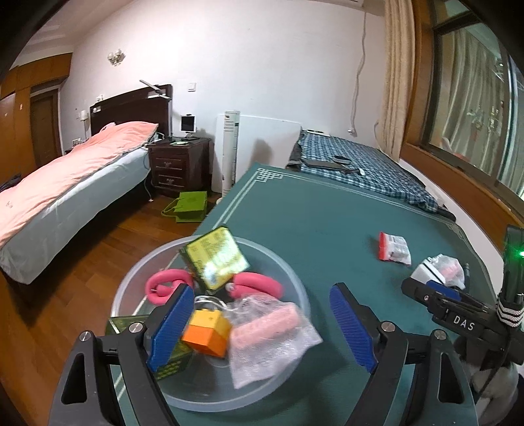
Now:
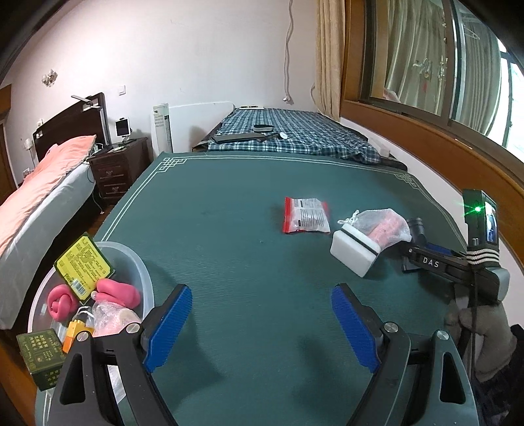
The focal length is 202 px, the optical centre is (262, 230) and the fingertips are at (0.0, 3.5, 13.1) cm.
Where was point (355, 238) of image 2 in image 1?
[433, 273]
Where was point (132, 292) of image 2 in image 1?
[282, 290]
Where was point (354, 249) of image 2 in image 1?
[432, 280]
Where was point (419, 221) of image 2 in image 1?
[467, 265]
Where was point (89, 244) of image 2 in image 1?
[227, 236]
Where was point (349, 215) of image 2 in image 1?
[427, 255]
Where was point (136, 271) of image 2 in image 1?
[282, 271]
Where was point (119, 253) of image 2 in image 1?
[254, 251]
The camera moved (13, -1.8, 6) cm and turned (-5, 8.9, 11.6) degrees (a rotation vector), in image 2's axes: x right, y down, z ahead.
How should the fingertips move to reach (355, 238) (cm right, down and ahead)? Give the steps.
Same point in image 1: (433, 273)
Lens distortion: too large to triangulate
Estimated depth ≈ 22.0 cm
Right of the camera ≈ 10.9 cm
Down from the camera ≈ 0.9 cm
From the fingertips = (right, down, depth) − fingertips = (10.9, 0.9, 22.0) − (0.0, 3.5, 13.1) = (10.9, -2.6, 8.9) cm
Between the fingers? no
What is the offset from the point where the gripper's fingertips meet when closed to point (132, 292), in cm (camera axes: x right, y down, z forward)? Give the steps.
Same point in image 1: (282, 290)
Lens distortion: too large to triangulate
Estimated depth ≈ 16.8 cm
Right of the camera ≈ -13.4 cm
Down from the camera ≈ 6.3 cm
From the fingertips = (right, down, depth) − fingertips = (-13.4, 6.3, 16.8) − (0.0, 3.5, 13.1) = (-13.4, 2.8, 3.7) cm
Between the fingers? no
